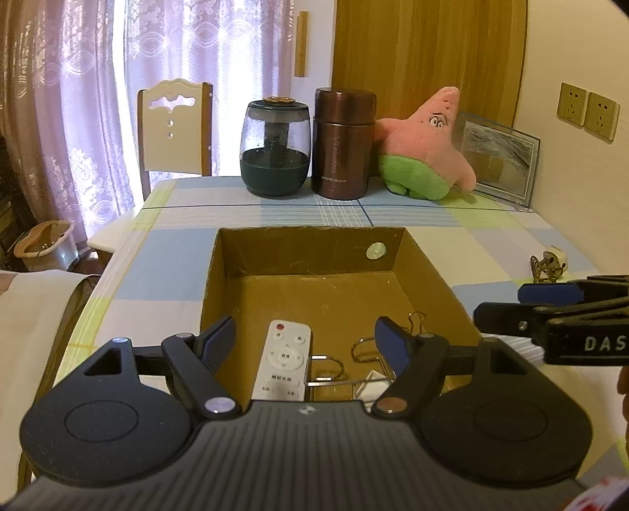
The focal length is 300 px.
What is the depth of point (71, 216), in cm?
131.3
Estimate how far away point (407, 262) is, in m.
0.320
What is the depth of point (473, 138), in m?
0.549
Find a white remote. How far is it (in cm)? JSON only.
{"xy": [285, 363], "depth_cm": 22.5}
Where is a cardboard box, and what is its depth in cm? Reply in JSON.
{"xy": [315, 277], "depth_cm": 33.7}
